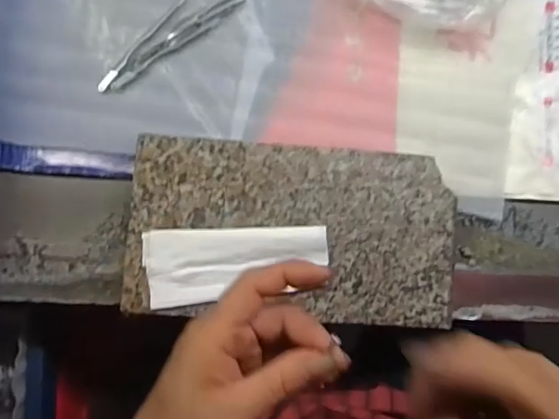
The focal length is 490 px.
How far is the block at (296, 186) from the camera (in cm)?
38.4
